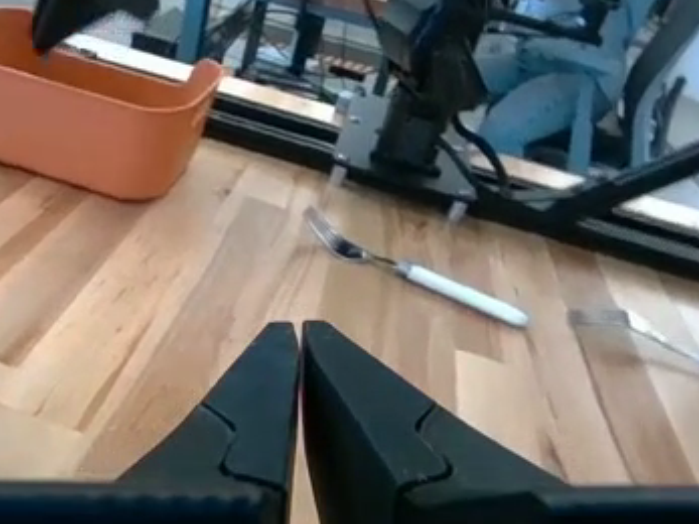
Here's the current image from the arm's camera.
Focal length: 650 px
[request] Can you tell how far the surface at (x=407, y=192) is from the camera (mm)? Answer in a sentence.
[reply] The surface at (x=407, y=192) lies at roughly 583 mm from the camera.
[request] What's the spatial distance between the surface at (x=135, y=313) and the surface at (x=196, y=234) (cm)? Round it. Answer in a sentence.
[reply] Measured in 3D, the distance from the surface at (x=135, y=313) to the surface at (x=196, y=234) is 10 cm.
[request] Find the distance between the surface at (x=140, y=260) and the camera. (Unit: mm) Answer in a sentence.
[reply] The distance between the lens and the surface at (x=140, y=260) is 400 mm.
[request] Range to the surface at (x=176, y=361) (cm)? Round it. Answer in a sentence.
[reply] In this image, the depth of the surface at (x=176, y=361) is roughly 34 cm.
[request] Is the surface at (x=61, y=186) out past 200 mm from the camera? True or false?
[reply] True.
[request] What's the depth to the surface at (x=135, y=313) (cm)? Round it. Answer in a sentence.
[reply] The estimated depth of the surface at (x=135, y=313) from the camera is 36 cm.
